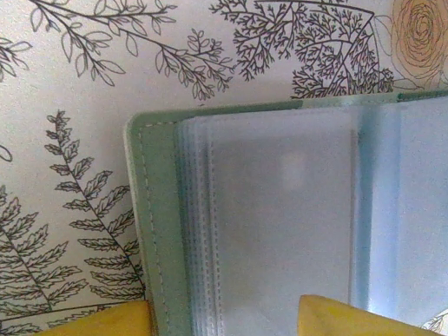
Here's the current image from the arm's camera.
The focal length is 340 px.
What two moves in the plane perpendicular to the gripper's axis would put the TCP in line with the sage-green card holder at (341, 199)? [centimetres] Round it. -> You'd move 4 centimetres right and 2 centimetres up.
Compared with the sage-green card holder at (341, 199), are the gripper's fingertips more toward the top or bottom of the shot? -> The gripper's fingertips are nearer the bottom of the shot than the sage-green card holder at (341, 199).
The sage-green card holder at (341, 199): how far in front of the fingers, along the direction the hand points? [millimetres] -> Roughly 30 millimetres.
